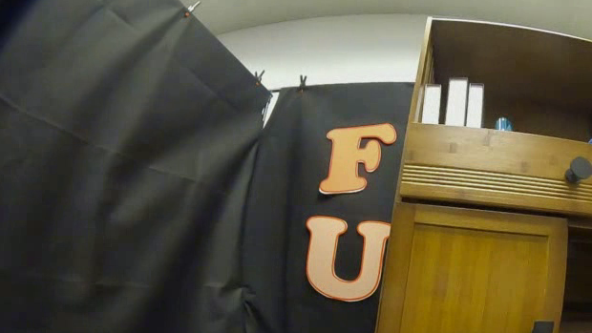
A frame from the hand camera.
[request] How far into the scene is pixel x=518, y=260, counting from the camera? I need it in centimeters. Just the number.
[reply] 31.6
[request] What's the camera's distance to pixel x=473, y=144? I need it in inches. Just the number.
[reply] 16.5
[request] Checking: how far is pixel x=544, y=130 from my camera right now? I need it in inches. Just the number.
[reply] 27.0
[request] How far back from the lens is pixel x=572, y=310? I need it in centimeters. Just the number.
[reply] 44.8
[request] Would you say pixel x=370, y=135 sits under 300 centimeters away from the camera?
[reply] Yes
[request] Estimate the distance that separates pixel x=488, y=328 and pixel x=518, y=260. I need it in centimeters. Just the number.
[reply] 12.1
